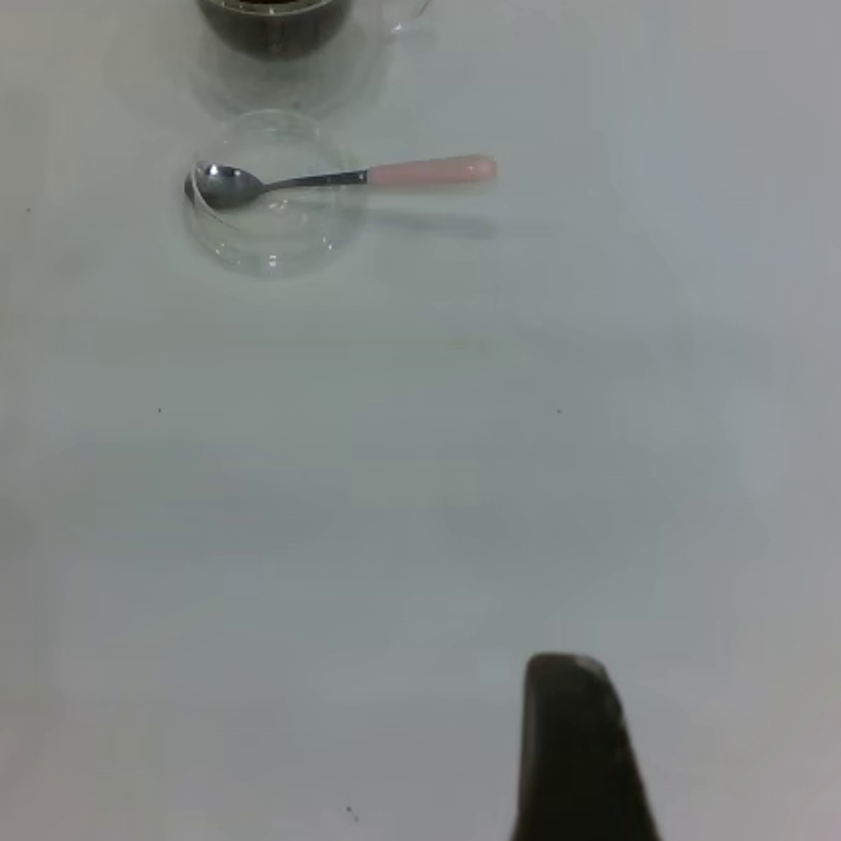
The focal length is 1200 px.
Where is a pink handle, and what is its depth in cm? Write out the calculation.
Pixel: (477, 169)
Endpoints: (367, 178), (494, 167)
Span in pixels = sqrt((494 - 367)^2 + (178 - 167)^2) = 127 px
Physical span: about 6.1 cm
Depth = focal length * physical span / span in pixels = 1200 * 6.1 / 127 = 57.6 cm
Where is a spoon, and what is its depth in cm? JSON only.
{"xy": [225, 189], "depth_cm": 59.2}
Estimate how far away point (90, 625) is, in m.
0.488
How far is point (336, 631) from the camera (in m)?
0.485
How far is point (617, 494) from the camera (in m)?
0.511
